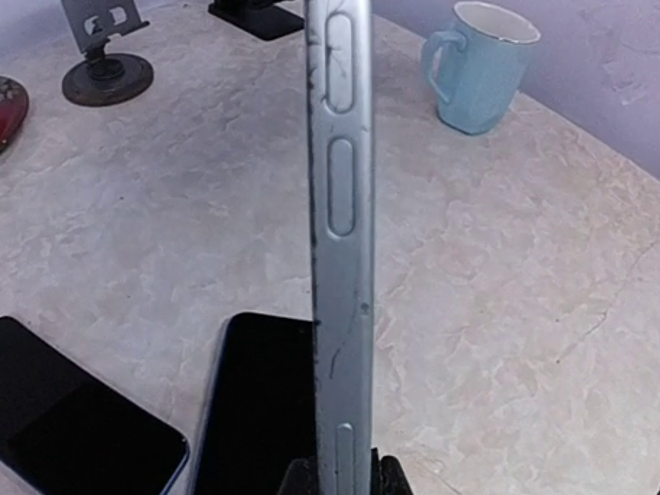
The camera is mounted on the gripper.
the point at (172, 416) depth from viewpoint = 25.9 cm
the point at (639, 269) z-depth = 38.4 cm
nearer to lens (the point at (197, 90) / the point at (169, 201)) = the point at (169, 201)
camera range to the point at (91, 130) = 40.3 cm
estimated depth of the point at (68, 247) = 32.1 cm
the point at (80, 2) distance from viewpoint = 37.3 cm
